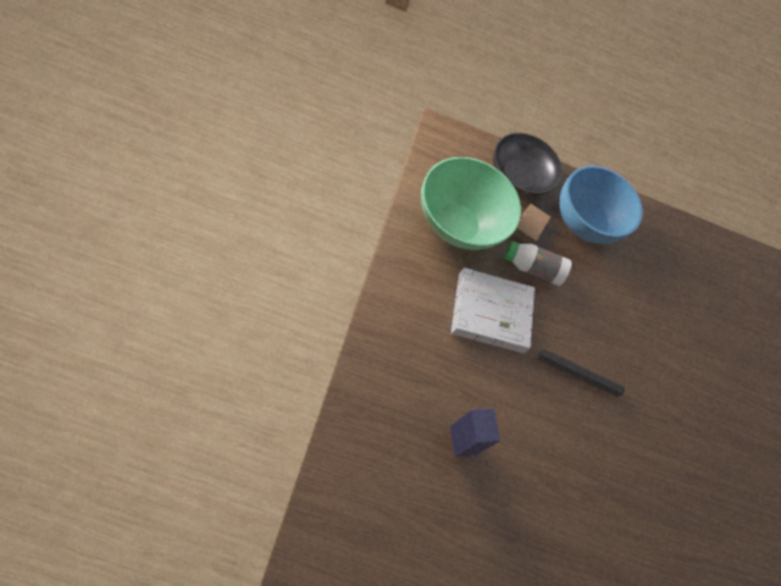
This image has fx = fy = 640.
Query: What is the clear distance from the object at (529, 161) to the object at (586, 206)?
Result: roughly 1 cm
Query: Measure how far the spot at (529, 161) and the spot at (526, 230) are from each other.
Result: roughly 16 cm
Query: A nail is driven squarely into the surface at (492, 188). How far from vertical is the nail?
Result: roughly 61°
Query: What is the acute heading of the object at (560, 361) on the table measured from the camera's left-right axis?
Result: roughly 21°
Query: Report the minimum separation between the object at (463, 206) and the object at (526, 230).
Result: roughly 3 cm
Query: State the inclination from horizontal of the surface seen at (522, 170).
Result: roughly 0°
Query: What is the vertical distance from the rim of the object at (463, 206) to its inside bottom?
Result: roughly 7 cm
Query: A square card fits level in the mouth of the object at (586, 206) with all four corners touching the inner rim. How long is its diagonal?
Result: roughly 13 cm
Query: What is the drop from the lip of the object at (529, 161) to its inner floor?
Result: roughly 3 cm
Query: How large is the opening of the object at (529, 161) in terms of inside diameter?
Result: roughly 12 cm
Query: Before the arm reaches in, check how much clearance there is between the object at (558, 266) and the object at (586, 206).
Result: roughly 6 cm
